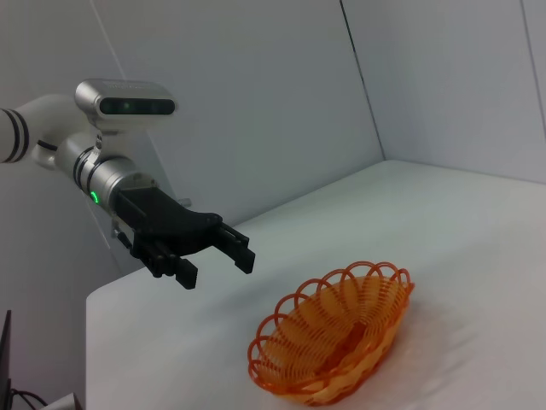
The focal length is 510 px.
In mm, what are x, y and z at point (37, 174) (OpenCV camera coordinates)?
(-528, -70, 1141)

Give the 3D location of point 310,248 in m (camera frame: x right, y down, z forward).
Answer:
(0.044, 0.058, 0.718)

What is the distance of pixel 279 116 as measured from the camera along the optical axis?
917mm

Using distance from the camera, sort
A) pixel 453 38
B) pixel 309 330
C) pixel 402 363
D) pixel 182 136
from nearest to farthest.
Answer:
pixel 402 363 → pixel 309 330 → pixel 453 38 → pixel 182 136

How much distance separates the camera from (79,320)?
1253 mm

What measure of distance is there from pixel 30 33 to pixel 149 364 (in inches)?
31.70

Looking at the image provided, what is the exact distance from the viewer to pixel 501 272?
19.80 inches

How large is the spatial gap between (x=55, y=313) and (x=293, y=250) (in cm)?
76.5

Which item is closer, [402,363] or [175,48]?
[402,363]

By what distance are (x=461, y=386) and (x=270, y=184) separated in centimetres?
60.6

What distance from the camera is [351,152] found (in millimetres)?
975

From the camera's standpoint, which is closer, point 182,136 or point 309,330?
point 309,330

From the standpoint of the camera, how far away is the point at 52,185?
3.793 ft

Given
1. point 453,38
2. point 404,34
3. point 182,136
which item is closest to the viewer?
point 453,38

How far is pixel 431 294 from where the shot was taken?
509 millimetres

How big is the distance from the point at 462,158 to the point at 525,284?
1.126 feet

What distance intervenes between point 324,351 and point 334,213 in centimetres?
36.6

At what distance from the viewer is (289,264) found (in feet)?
2.268

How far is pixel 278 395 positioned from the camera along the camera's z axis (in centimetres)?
44.0

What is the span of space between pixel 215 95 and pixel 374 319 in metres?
0.528

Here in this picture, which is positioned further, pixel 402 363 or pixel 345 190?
pixel 345 190

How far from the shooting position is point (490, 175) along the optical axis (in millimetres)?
743

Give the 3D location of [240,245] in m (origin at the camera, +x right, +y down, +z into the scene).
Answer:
(-0.038, 0.039, 0.513)
